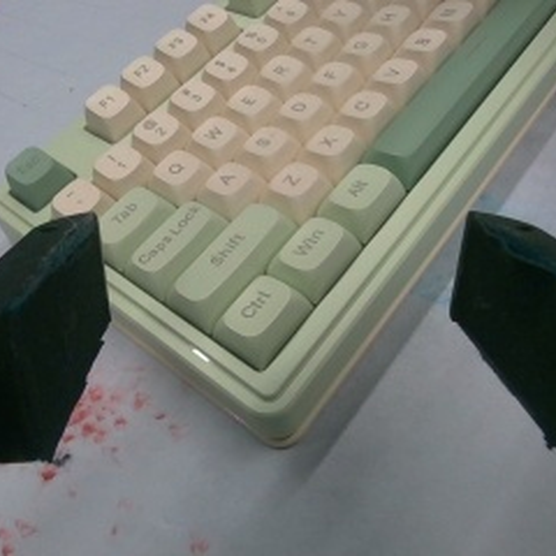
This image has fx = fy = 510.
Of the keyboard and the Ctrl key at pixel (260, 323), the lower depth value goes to the Ctrl key.
